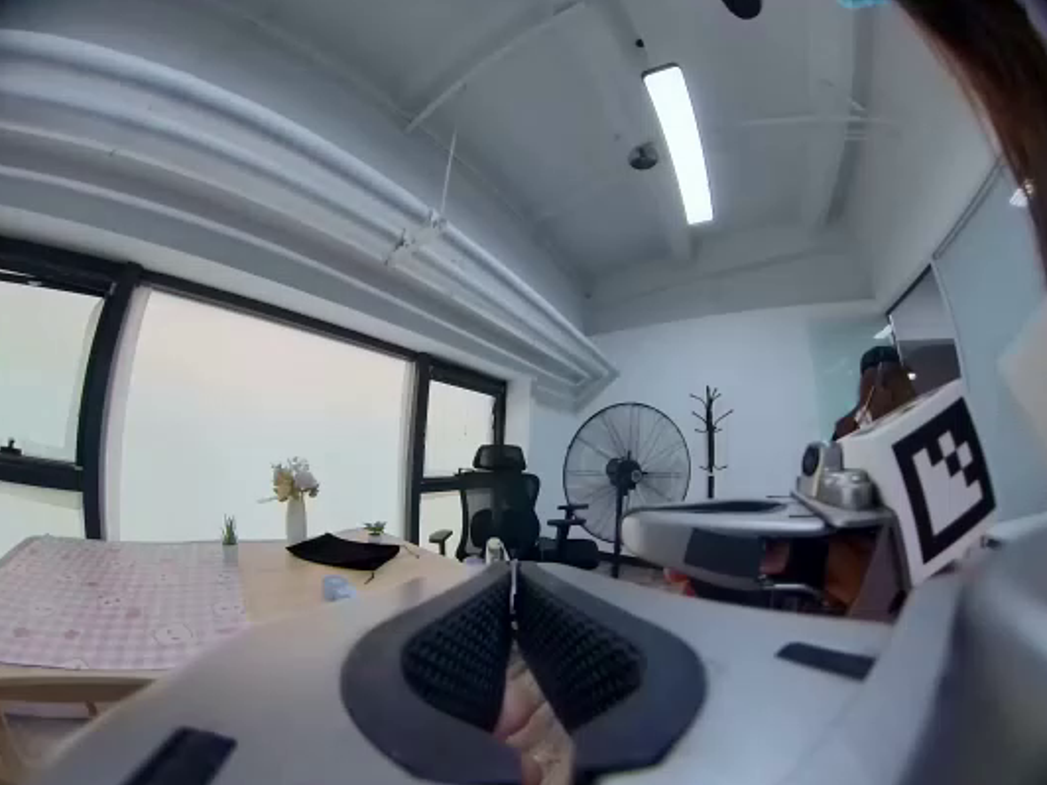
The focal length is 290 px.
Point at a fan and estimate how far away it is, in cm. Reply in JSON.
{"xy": [628, 453], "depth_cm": 159.8}
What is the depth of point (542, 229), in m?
2.713
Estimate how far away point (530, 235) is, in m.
2.575
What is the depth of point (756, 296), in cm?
235.4
